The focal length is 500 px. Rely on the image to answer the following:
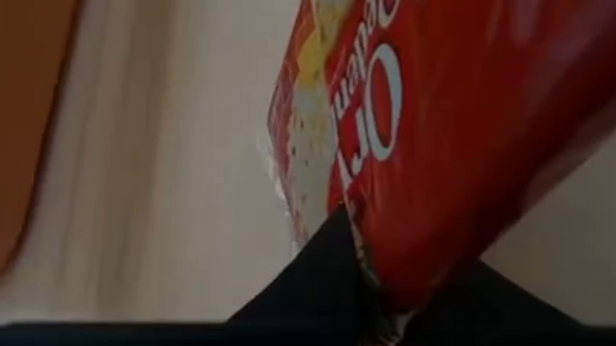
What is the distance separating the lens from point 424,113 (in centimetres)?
6.5

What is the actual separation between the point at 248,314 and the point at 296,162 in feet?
0.279

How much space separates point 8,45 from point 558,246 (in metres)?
0.242

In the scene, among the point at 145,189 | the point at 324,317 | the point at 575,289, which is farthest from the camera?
the point at 145,189

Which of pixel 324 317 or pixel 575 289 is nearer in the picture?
pixel 324 317

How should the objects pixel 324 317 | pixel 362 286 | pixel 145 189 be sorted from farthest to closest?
1. pixel 145 189
2. pixel 362 286
3. pixel 324 317

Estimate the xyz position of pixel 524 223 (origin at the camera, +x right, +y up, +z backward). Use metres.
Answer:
(0.063, -0.015, -0.143)

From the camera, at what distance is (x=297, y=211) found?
15.2 centimetres

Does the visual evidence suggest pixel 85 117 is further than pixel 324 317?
Yes

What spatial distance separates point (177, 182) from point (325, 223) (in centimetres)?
12.9

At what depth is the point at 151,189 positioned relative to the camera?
0.216 m

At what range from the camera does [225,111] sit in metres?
0.207

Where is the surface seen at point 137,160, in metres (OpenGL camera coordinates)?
(-0.075, 0.006, -0.224)

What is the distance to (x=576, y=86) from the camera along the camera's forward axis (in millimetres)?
43

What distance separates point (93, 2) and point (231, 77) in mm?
117

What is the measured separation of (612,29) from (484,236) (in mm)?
29

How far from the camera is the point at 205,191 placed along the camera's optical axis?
0.202 metres

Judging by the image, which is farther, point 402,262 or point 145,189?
point 145,189

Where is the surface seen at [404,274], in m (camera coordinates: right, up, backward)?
(0.014, -0.015, -0.074)

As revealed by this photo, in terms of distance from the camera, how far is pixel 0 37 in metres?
0.228

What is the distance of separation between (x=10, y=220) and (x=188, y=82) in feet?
0.348

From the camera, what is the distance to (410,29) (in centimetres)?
7.0

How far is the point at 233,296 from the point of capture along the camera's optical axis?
0.184 meters
